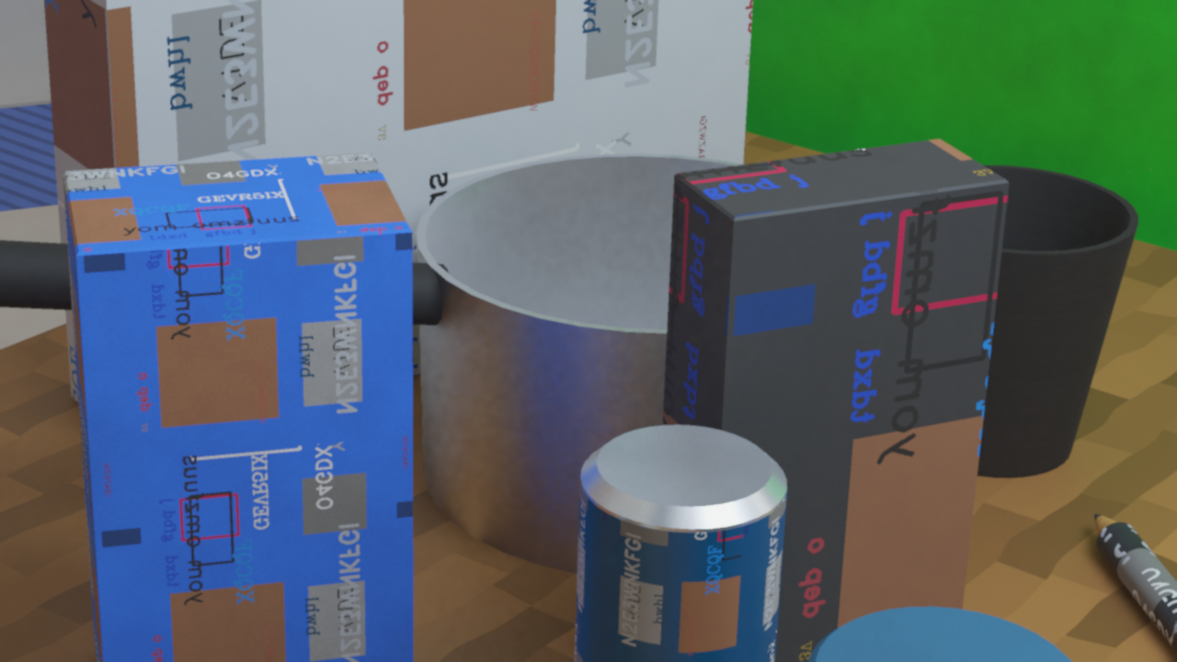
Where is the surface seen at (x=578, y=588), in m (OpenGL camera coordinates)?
(-0.003, -0.067, -0.612)

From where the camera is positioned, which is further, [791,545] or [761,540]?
[791,545]

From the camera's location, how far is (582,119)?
958 millimetres

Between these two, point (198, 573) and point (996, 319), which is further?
point (996, 319)

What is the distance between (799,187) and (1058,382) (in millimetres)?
254

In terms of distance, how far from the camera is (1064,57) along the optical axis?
45.92 inches

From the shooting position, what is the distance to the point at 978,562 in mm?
830

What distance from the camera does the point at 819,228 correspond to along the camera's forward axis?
640 mm

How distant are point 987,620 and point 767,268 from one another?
0.430 feet

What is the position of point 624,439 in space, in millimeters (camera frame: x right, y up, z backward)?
(9, -28, -615)

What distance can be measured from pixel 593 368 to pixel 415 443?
0.143m

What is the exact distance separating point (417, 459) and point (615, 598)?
0.993 feet

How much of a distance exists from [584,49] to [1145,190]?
353mm

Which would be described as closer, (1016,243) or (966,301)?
(966,301)

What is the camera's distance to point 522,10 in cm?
92.1

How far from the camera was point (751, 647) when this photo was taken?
1.978ft

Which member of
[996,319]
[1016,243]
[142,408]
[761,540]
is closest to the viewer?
[761,540]

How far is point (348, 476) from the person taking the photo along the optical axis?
68.4cm

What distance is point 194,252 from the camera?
0.643m

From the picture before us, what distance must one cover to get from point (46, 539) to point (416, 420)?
158 mm

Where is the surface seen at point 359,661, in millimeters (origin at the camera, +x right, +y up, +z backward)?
(-69, -100, -711)

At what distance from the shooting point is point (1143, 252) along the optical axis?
109.8 centimetres

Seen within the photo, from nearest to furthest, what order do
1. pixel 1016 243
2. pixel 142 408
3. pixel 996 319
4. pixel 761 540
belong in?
1. pixel 761 540
2. pixel 142 408
3. pixel 996 319
4. pixel 1016 243
